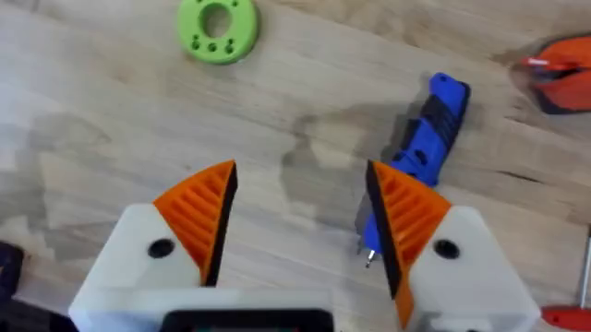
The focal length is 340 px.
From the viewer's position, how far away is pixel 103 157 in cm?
41.7

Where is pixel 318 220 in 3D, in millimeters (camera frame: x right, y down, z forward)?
(22, 73, 407)

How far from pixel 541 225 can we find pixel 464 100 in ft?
0.59

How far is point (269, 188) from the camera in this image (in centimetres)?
40.7

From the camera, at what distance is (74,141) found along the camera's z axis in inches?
16.45

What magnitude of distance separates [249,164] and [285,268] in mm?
136

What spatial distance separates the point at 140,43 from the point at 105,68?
0.05 meters

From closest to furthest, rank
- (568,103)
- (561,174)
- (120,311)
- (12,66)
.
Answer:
1. (120,311)
2. (568,103)
3. (561,174)
4. (12,66)

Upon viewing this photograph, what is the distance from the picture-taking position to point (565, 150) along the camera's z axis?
1.242 ft

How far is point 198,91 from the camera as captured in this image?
400mm

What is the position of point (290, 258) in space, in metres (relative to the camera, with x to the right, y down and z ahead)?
(-0.011, 0.120, 0.414)

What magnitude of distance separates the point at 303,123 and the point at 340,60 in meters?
0.08

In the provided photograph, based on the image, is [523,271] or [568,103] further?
[523,271]

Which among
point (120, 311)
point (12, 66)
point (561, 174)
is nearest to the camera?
point (120, 311)

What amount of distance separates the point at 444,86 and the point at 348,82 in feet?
0.34

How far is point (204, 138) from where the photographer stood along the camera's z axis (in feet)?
1.33

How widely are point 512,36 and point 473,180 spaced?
6.45 inches

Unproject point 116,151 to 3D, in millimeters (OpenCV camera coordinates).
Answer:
(-225, -11, 415)

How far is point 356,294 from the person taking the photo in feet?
1.36

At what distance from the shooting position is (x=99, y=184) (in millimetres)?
422

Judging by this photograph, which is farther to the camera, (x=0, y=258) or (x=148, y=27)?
(x=0, y=258)

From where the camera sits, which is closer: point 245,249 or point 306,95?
point 306,95

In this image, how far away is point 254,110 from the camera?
0.40 m
